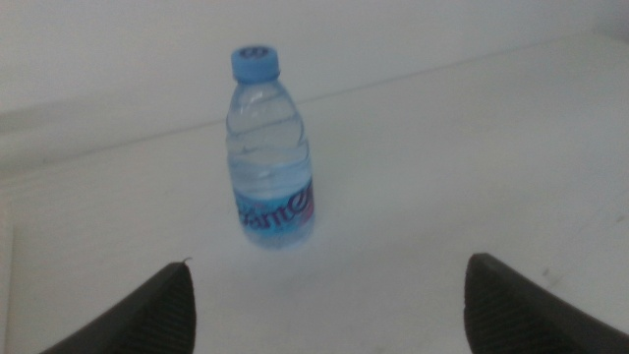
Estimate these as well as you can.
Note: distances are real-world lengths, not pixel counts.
The point at <575, 256> from the point at <246, 142>, distance? Round it. Don't use digits.
Eleven inches

Less than 7.3 inches between the lens and the point at <185, 336>?
Yes

How far would I have to move to get from the point at <7, 240> to the point at <153, 69> in a straight line? Round it. Don't use digits.
Nine inches

